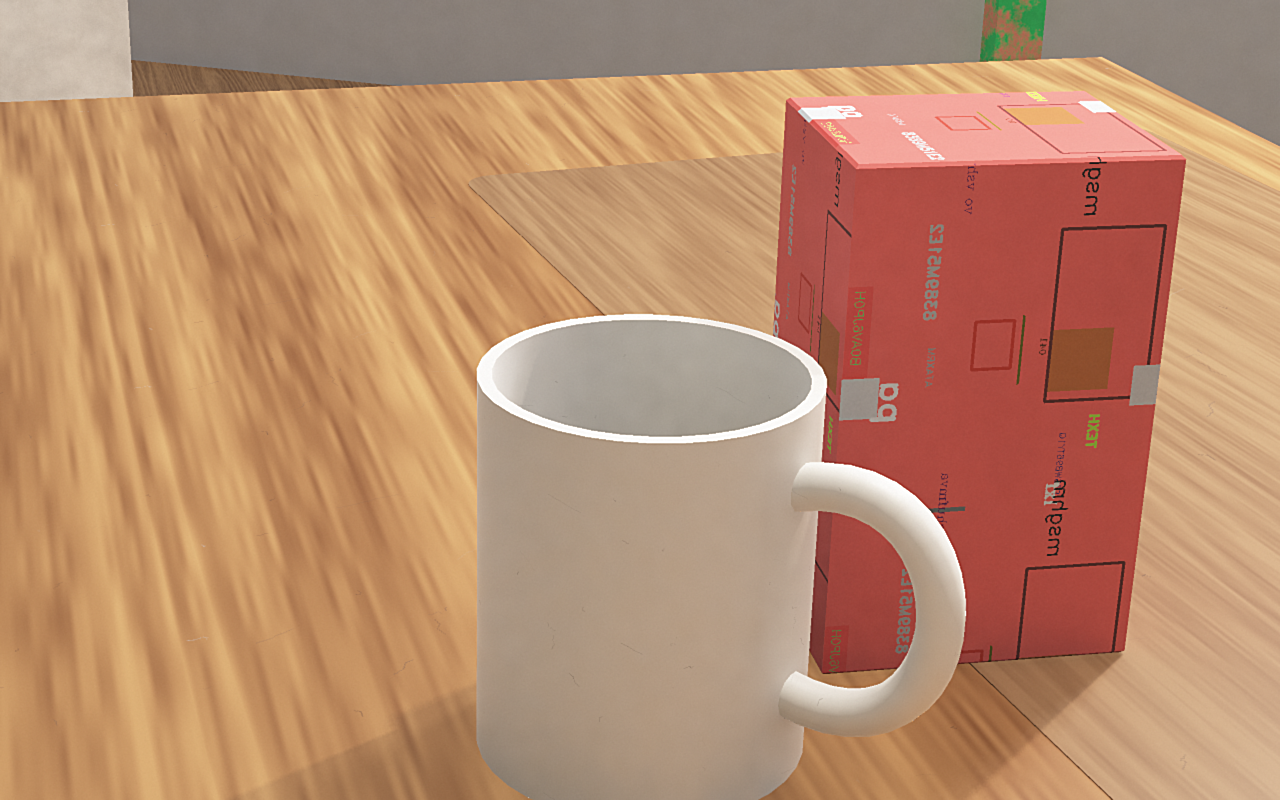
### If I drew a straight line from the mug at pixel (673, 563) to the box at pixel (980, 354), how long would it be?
The distance from the mug at pixel (673, 563) to the box at pixel (980, 354) is 0.099 meters.

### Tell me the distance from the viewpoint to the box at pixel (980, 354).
In camera coordinates, the box at pixel (980, 354) has a depth of 0.493 meters.

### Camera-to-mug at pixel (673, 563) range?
The image puts the mug at pixel (673, 563) at a depth of 0.436 meters.

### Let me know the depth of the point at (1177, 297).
The distance between the camera and the point at (1177, 297) comes out to 0.774 meters.

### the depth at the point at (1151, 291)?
From where the picture was taken, the point at (1151, 291) is about 0.496 meters away.

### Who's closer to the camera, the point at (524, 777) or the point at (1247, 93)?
Between the point at (1247, 93) and the point at (524, 777), the nearer to the camera turns out to be the point at (524, 777).

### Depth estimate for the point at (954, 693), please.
As far as I can tell, the point at (954, 693) is 0.512 meters from the camera.

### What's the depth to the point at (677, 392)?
The camera sees the point at (677, 392) at a depth of 0.496 meters.

